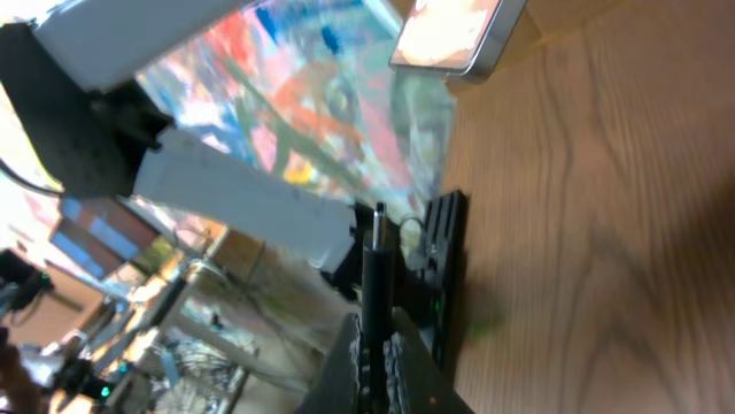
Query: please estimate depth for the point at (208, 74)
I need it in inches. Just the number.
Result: 40.9
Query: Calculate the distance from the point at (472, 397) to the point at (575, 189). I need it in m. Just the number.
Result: 0.261
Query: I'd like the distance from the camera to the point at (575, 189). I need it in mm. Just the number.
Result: 435
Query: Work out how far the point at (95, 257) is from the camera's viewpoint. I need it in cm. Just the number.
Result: 189.9
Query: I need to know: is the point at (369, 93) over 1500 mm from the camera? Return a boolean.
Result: False
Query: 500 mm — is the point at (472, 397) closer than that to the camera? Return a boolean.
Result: True
